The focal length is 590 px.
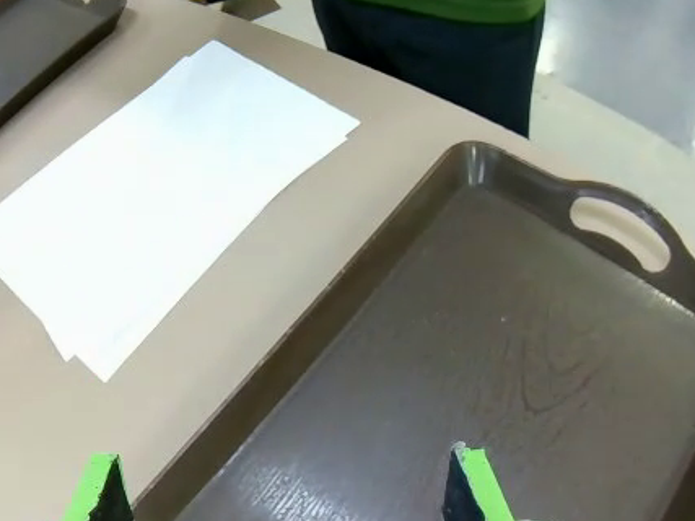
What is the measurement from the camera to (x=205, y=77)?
0.56 metres

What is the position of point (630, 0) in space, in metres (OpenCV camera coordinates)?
(1.095, -0.982, 1.909)

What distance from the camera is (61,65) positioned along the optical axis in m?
0.60

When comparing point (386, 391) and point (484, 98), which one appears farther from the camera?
point (484, 98)

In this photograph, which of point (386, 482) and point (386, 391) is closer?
point (386, 482)

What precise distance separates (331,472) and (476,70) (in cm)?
53.0

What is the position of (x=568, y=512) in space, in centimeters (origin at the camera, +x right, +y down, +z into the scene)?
(13.8, 14.9, 31.7)

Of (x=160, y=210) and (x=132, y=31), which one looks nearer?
(x=160, y=210)

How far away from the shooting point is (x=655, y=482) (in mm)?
318

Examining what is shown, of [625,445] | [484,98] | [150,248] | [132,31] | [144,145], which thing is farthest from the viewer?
[484,98]

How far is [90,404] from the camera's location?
393 mm

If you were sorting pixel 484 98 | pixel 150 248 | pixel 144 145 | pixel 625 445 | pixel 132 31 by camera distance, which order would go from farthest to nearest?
pixel 484 98 → pixel 132 31 → pixel 144 145 → pixel 150 248 → pixel 625 445

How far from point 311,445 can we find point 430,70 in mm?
517

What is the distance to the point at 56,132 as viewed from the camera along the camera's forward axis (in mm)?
553

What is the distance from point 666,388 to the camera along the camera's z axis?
35.0cm

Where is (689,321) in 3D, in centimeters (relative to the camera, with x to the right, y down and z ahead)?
(24.6, 4.0, 37.0)

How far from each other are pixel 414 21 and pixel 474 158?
0.964ft

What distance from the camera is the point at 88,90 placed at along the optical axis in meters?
0.58

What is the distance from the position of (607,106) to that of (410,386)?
1575mm

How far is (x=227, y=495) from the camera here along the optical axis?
34.4 cm

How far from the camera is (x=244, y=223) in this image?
0.46 metres

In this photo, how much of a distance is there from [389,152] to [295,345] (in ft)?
0.63

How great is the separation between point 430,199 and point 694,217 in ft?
4.33
